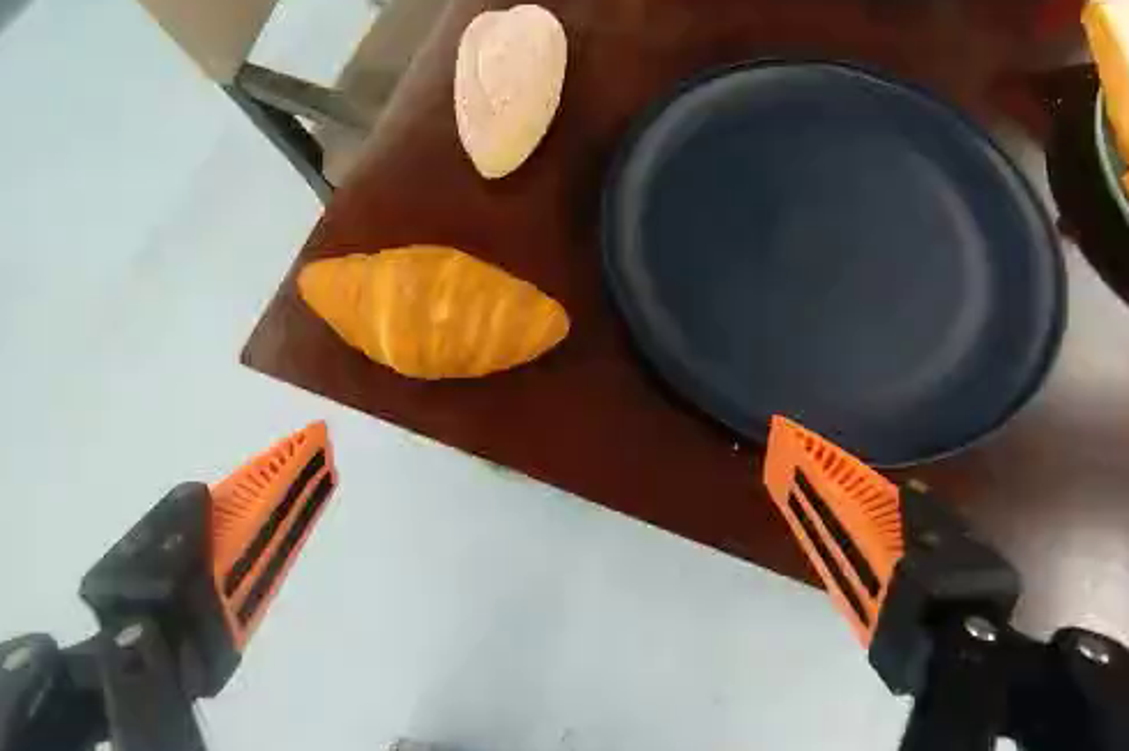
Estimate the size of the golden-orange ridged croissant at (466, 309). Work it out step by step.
True size ≈ 12.1 cm
Edges: (323, 318), (558, 304)
Apparent size = √((558 - 323)² + (318 - 304)²) = 235 px
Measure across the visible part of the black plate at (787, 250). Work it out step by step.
True size ≈ 25.1 cm
Edges: (604, 216), (1062, 302)
Apparent size = √((1062 - 604)² + (302 - 216)²) = 466 px
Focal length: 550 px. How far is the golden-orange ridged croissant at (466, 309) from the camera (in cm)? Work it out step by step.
Distance = focal length · true size / apparent size = 550 · 12.1 / 235 = 28.3 cm
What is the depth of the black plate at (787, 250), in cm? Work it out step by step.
Distance = focal length · true size / apparent size = 550 · 25.1 / 466 = 29.6 cm
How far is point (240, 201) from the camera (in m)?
1.228
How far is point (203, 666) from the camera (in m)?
0.113
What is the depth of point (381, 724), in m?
0.889
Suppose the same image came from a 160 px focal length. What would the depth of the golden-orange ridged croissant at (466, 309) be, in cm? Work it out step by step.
Distance = focal length · true size / apparent size = 160 · 12.1 / 235 = 8.2 cm
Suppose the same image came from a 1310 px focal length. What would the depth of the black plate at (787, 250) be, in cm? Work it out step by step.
Distance = focal length · true size / apparent size = 1310 · 25.1 / 466 = 70.6 cm
